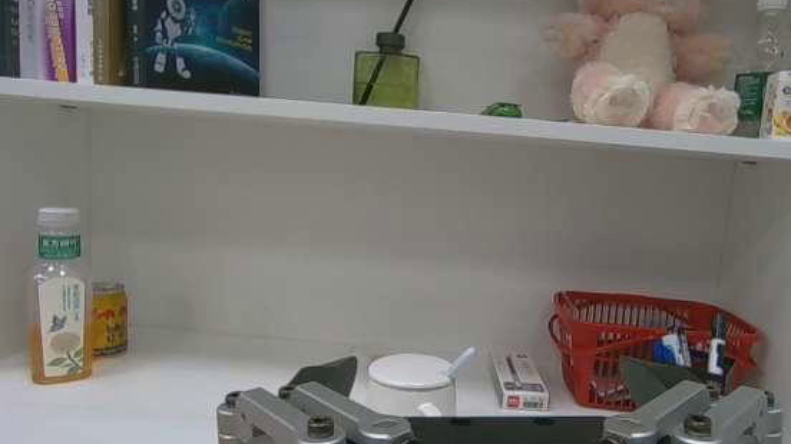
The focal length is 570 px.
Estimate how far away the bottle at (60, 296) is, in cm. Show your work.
True span: about 20.2 cm
Edge pixels: (60, 208), (60, 381)
Apparent span = 381 - 208 = 173 px
Depth = focal length * true span / apparent span = 570 * 20.2 / 173 = 66.6 cm
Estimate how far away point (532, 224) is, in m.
0.837
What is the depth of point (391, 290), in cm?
85.5
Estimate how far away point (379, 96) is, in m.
0.781
